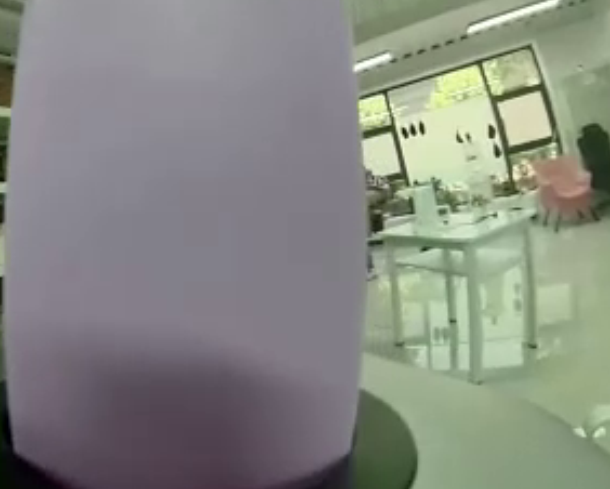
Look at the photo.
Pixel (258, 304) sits 7 cm from the camera.
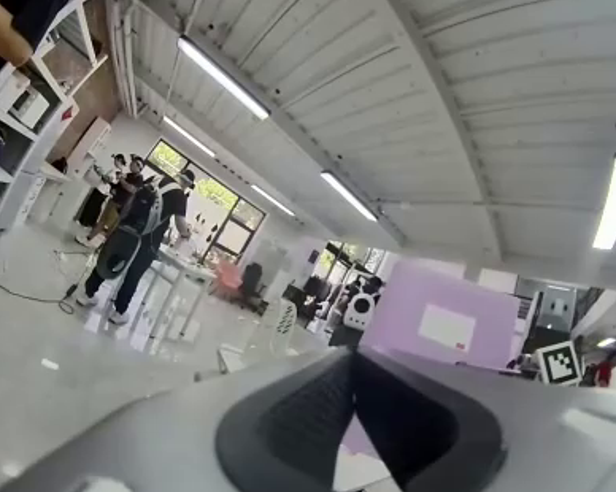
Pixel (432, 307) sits 36 cm from the camera.
